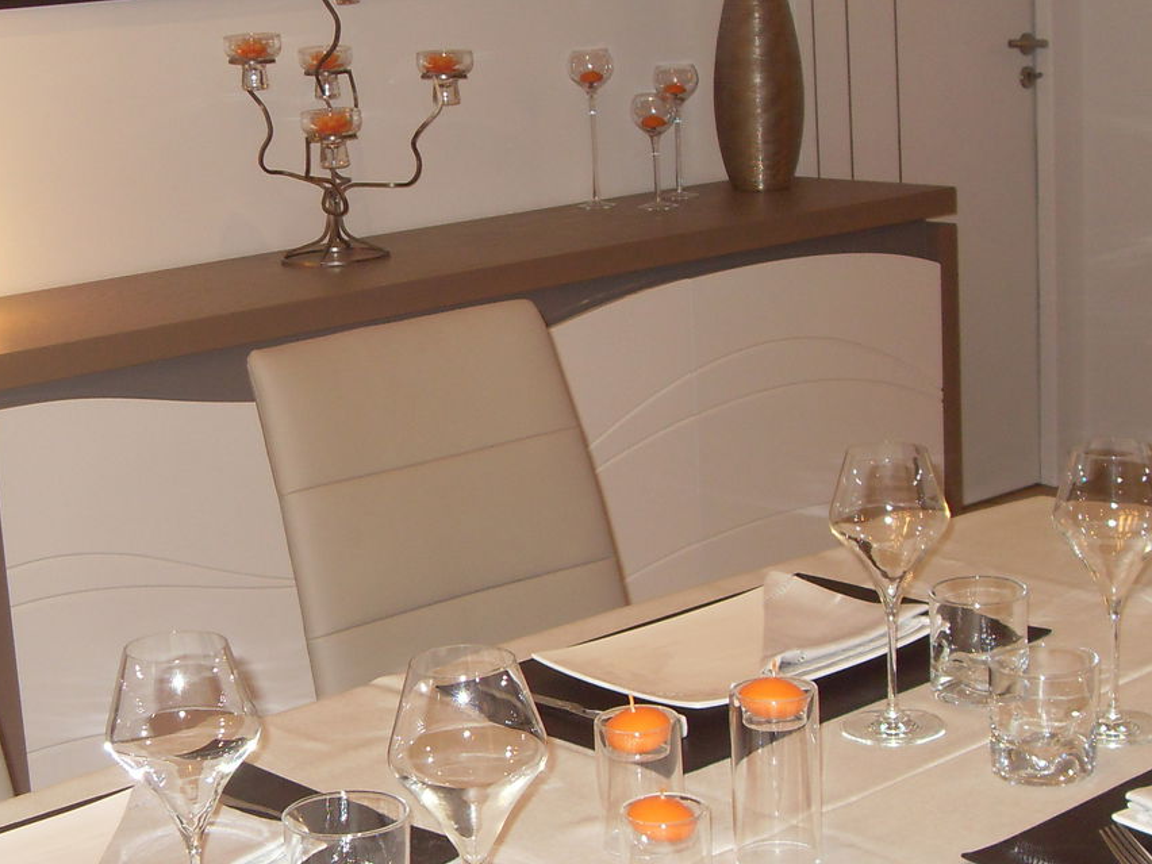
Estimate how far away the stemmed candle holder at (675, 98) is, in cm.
428.3
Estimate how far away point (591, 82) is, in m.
4.045
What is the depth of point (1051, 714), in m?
1.546
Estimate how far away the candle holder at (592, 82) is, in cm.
408.8
